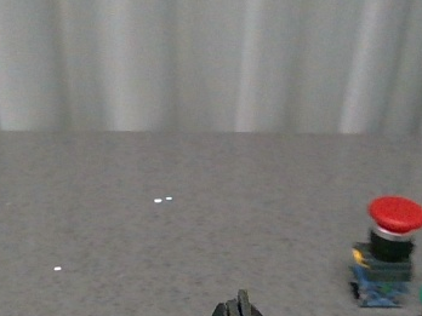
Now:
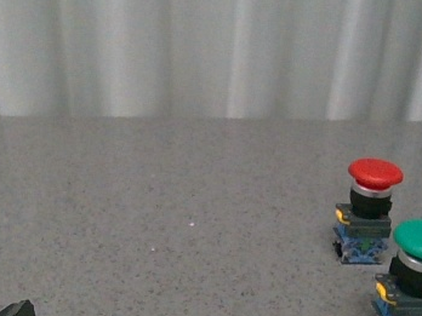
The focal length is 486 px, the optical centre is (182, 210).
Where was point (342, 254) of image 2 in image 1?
[360, 297]
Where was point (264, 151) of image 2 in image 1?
[275, 171]
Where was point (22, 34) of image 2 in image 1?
[21, 46]
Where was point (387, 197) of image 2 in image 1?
[409, 240]
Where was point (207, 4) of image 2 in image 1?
[215, 14]
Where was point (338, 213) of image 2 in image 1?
[356, 254]
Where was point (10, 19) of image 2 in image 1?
[8, 32]
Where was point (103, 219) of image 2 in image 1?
[106, 253]
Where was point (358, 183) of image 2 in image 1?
[378, 225]
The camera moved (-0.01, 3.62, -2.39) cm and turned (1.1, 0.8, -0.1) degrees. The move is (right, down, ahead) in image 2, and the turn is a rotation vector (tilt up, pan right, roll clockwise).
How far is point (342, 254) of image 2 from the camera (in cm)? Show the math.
Same point in image 1: (360, 297)
Lens distortion: small
Corrected for the turn = (360, 297) rotated by (-1.1, -0.8, 0.1) degrees = (353, 307)
Parallax in y = 307 − 254 = 53 px
Pixels from centre = 307 − 210 = 97 px
Depth = (focal length × move down − pixels from centre × move ahead) ÷ parallax = (486 × 3.62 − 97 × (-2.39)) ÷ 53 = (1759.32 − (-231.83)) ÷ 53 = 1991.15 ÷ 53 = 37.6 cm
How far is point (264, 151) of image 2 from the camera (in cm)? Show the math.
Same point in image 1: (275, 171)
Lens distortion: small
Corrected for the turn = (275, 171) rotated by (-1.1, -0.8, 0.1) degrees = (268, 181)
Parallax in y = 181 − 151 = 30 px
Pixels from centre = 181 − 210 = -29 px
Depth = (focal length × move down − pixels from centre × move ahead) ÷ parallax = (486 × 3.62 − (-29) × (-2.39)) ÷ 30 = (1759.32 − 69.31) ÷ 30 = 1690.01 ÷ 30 = 56.3 cm
